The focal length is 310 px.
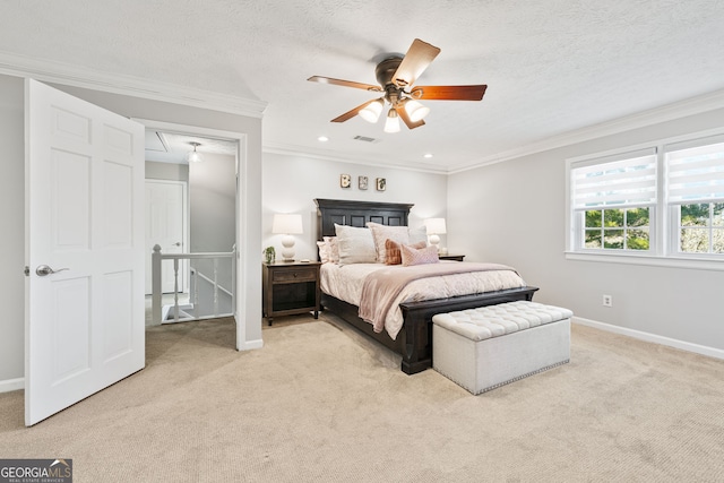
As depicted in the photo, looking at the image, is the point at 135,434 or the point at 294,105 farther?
the point at 294,105

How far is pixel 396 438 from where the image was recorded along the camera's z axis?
1763 mm

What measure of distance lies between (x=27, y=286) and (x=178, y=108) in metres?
1.80

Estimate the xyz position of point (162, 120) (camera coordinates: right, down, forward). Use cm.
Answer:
(-177, -107, 278)

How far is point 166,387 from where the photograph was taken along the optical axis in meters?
2.34

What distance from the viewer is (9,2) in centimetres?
177

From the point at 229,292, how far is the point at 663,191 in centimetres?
592

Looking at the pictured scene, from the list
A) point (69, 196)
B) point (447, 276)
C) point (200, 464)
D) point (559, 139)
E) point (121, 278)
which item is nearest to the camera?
point (200, 464)

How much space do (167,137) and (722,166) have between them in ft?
19.9

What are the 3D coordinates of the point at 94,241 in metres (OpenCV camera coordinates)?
(-1.92, 0.00, 2.25)

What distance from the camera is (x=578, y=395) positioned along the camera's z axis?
88.0 inches

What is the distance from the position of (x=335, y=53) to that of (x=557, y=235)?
3684 mm

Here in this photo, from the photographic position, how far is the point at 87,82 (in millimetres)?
2525

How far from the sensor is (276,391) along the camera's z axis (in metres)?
2.28

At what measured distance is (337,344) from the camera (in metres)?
3.26

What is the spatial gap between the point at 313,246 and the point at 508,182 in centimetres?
318

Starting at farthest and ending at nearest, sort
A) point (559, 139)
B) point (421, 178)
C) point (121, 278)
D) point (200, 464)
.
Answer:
point (421, 178), point (559, 139), point (121, 278), point (200, 464)

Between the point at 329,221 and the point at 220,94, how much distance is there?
2.35m

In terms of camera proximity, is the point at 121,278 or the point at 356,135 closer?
the point at 121,278

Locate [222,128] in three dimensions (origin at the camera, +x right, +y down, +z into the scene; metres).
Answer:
(-1.34, -1.09, 3.01)

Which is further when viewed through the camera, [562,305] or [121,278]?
[562,305]

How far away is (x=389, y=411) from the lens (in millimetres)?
2035

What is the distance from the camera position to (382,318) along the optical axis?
9.17 feet
